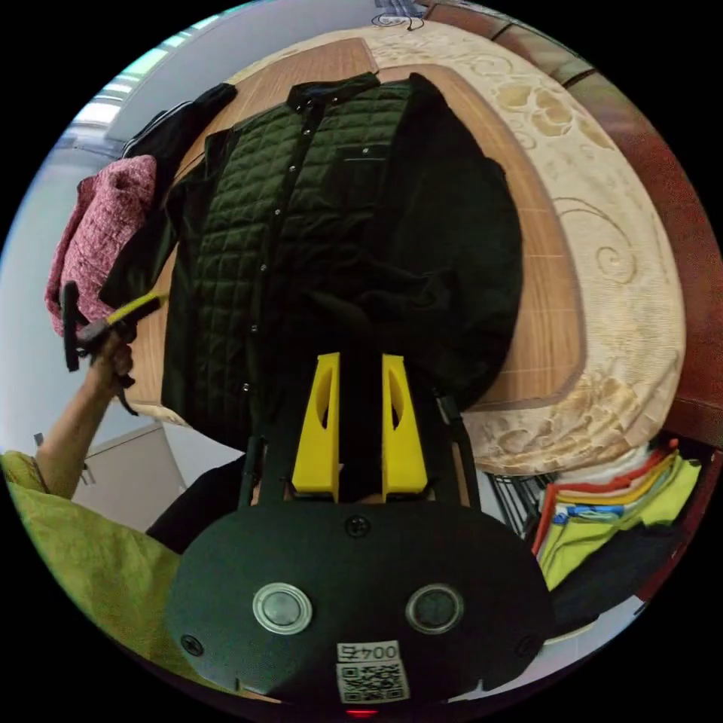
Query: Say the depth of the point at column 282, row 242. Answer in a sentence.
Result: From where the picture was taken, the point at column 282, row 242 is about 24.1 cm away.
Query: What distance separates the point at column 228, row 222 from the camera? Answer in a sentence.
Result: The z-distance from the camera to the point at column 228, row 222 is 26.2 cm.
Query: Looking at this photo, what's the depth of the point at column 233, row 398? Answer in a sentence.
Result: The z-distance from the camera to the point at column 233, row 398 is 29.9 cm.
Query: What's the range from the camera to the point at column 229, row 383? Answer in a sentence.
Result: The camera depth at the point at column 229, row 383 is 29.8 cm.
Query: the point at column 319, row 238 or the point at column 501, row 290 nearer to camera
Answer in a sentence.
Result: Comparing how far the point at column 319, row 238 and the point at column 501, row 290 are from the camera, the nearer is the point at column 501, row 290.
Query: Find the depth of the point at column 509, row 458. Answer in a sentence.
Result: The z-distance from the camera to the point at column 509, row 458 is 23.1 cm.
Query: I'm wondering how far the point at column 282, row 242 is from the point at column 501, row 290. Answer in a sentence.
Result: The point at column 501, row 290 and the point at column 282, row 242 are 27.1 cm apart.
